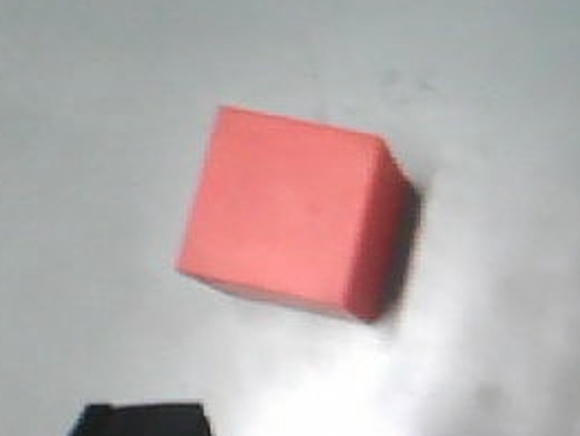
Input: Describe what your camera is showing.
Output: A red cube-shaped block sits on a shiny grey surface, with part of a black object, probably your gripper, showing at the bottom edge.
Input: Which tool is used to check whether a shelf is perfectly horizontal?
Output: A spirit level
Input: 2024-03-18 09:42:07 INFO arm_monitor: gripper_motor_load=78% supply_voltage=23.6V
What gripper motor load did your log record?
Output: The log recorded a gripper motor load of 78%.
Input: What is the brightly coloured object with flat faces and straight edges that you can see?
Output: It is a plain red block shaped like a cube.
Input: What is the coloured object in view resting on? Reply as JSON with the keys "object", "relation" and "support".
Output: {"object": "red block", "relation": "on", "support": "grey surface"}
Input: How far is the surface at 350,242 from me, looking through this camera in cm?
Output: 21.2
